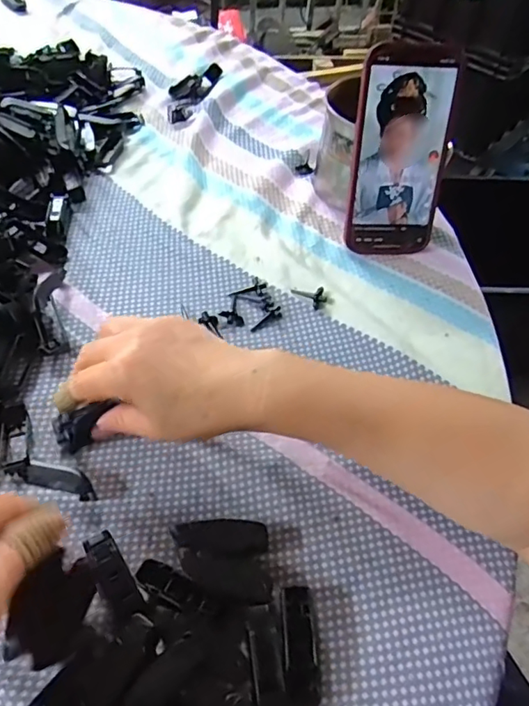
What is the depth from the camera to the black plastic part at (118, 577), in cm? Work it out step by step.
Opposite edges: (90, 539), (131, 619)
True size across the line of sight: about 4.9 cm
Size in pixels = sqrt((131 - 90)^2 + (619 - 539)^2) = 90 px
Focal length: about 540 px
Depth = focal length * true size / size in pixels = 540 * 4.9 / 90 = 29.4 cm
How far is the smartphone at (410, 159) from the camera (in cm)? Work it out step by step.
Opposite edges: (416, 41), (387, 254)
True size across the line of sight: about 17.3 cm
Size in pixels = sqrt((416 - 387)^2 + (254 - 41)^2) = 215 px
Depth = focal length * true size / size in pixels = 540 * 17.3 / 215 = 43.5 cm
